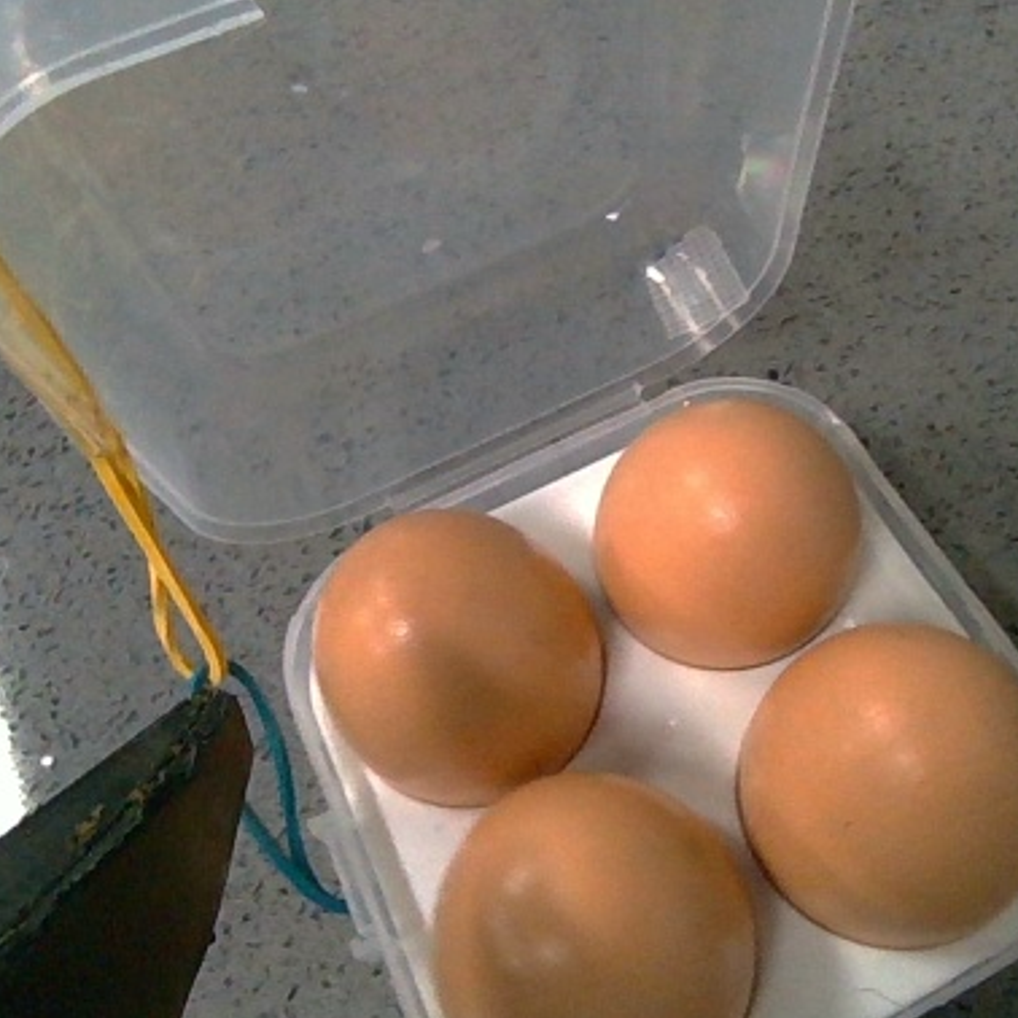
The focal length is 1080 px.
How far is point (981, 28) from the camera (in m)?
0.292
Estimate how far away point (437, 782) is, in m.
0.149
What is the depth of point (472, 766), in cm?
14.8
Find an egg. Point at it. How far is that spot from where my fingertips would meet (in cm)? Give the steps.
Where the fingertips would meet: at (665, 725), depth: about 10.0 cm
Egg: at (898, 782), depth: about 12.9 cm
Ahead = object depth - fingertip depth = 12.9 - 10.0 = 2.9 cm
Right of the fingertips: about 3.0 cm
Down from the fingertips: about 1.3 cm
Distance = sqrt(ahead^2 + right^2 + down^2) = sqrt(2.9^2 + 3.0^2 + 1.3^2) = 4.4 cm
